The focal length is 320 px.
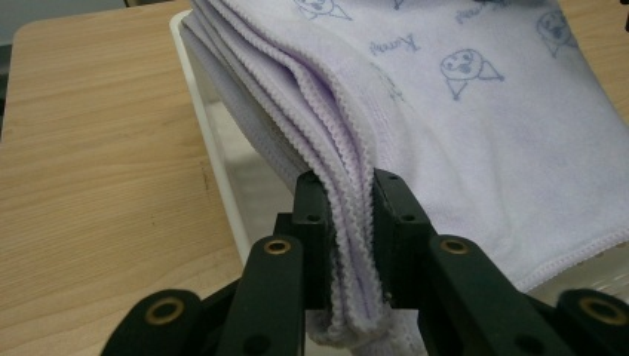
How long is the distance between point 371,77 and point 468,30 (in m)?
0.081

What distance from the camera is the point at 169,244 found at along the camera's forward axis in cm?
22.8

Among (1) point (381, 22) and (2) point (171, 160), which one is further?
(2) point (171, 160)

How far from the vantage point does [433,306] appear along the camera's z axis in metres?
0.071

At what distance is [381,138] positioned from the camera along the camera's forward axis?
0.108m

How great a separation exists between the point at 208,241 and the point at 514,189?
0.192 meters

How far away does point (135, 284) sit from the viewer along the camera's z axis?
21.2cm

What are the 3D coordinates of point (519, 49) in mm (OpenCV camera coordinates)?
(107, -67, 166)

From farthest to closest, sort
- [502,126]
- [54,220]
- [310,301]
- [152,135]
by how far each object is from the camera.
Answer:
[152,135] → [54,220] → [502,126] → [310,301]

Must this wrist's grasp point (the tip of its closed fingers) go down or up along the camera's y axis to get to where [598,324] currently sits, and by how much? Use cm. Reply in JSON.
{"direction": "down", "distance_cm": 1.7}

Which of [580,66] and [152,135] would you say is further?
[152,135]

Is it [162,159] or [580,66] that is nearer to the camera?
[580,66]

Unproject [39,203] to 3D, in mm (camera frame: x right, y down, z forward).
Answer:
(-208, 19, 241)

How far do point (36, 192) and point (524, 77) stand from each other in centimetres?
33.9

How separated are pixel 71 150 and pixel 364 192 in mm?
281

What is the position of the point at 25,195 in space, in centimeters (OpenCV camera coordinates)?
(-22.1, 1.3, 24.4)

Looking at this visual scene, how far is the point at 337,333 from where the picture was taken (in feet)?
0.280

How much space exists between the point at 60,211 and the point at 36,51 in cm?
21.5

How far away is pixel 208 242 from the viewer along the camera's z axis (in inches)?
9.06

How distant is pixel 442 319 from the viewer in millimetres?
68

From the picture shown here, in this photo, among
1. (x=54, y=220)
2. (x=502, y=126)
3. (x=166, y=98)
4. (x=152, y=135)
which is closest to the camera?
(x=502, y=126)

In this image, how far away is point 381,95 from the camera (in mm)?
120

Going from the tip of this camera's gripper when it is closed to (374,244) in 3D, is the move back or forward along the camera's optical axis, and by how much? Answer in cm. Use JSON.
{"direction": "back", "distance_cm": 2.3}

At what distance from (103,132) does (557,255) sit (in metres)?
0.331

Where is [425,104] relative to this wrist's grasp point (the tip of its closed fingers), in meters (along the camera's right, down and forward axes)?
(0.040, -0.041, 0.032)

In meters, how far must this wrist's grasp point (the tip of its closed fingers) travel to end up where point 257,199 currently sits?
0.147

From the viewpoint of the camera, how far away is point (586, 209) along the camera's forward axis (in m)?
0.144
